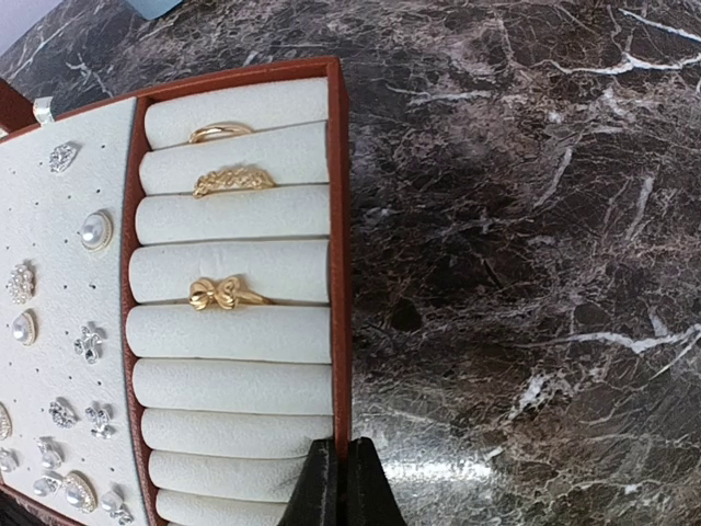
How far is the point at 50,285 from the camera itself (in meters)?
0.10

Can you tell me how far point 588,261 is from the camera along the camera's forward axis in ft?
0.54

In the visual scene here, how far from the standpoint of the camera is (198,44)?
252 mm

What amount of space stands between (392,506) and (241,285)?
0.198 ft

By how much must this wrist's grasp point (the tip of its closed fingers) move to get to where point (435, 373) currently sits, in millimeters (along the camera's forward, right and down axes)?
(88, 48, 4)

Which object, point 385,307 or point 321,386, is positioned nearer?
point 321,386

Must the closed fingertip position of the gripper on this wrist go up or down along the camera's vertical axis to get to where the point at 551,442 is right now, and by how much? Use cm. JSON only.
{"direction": "down", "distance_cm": 4.1}

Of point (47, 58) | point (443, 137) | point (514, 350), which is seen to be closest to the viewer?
point (514, 350)

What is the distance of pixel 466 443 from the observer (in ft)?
0.57

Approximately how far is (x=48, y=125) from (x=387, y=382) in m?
0.19

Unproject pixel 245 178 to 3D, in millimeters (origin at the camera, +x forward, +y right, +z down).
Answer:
(91, -24, -22)

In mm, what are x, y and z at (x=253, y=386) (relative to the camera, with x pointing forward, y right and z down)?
(87, -21, 30)

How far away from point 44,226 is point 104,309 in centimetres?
4.1

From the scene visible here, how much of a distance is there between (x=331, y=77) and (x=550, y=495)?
0.721ft

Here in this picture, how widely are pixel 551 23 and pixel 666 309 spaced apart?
0.609ft

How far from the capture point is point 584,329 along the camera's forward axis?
16.2 centimetres

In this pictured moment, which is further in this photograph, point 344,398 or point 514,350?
point 514,350

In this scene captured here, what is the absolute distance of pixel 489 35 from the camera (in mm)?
191

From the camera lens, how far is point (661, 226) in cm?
15.4

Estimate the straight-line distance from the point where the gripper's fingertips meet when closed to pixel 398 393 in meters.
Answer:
0.10

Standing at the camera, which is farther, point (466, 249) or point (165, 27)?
point (165, 27)

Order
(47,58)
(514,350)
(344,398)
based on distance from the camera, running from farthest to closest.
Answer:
(47,58) → (514,350) → (344,398)

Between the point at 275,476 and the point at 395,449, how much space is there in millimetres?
114

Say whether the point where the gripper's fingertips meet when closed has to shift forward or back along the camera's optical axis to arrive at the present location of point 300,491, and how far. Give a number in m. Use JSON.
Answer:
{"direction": "back", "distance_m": 0.026}

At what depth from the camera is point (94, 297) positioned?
9.4 centimetres

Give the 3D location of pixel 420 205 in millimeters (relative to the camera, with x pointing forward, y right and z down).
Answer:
(193, 42, -31)

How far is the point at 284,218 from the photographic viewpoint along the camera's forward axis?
90mm
